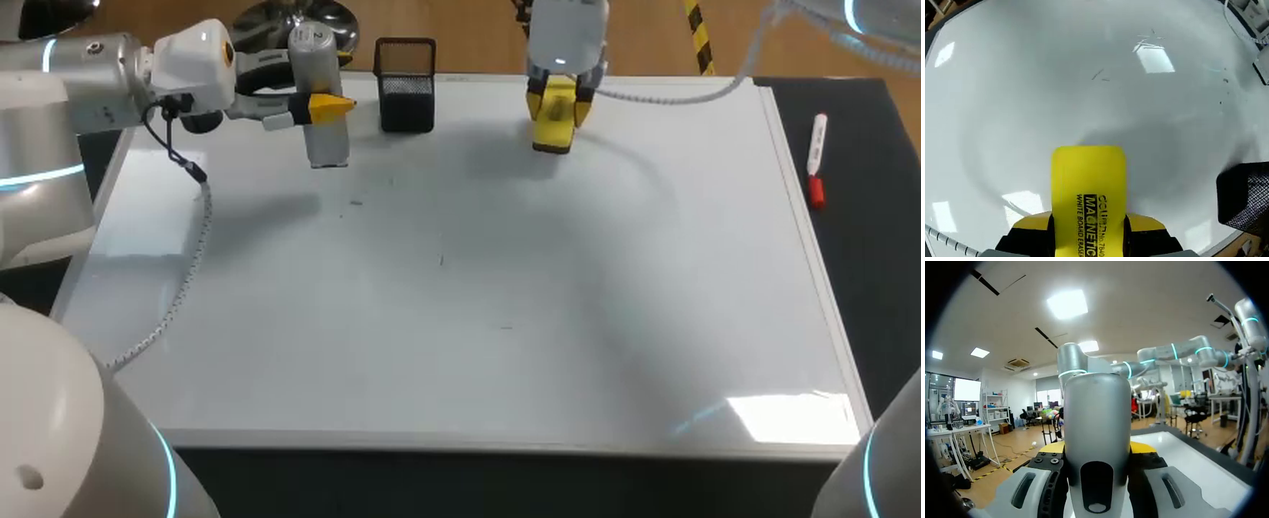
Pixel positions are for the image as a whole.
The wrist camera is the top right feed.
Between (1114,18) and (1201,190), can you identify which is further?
(1114,18)

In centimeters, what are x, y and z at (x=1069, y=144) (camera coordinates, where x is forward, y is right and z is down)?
(16.0, -2.7, 1.6)

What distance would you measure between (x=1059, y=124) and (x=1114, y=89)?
0.231 feet

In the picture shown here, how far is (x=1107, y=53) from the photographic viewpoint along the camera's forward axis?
18.9cm

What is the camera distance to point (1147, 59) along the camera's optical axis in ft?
0.628

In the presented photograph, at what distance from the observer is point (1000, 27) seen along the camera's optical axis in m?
0.197

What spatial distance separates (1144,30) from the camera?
0.675 feet

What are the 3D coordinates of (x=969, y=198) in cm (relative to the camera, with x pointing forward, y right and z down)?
(13.6, -15.4, 8.1)

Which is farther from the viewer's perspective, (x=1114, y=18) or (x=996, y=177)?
(x=1114, y=18)

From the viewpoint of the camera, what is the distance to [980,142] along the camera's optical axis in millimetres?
153

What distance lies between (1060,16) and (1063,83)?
5.13 inches

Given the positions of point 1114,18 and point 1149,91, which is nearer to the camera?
point 1149,91

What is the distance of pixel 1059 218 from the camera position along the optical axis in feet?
0.288

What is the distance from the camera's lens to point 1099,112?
17.0 cm

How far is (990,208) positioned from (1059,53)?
20.2cm

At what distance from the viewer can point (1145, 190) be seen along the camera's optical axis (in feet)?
0.505

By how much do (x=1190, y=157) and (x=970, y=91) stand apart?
11.51 inches
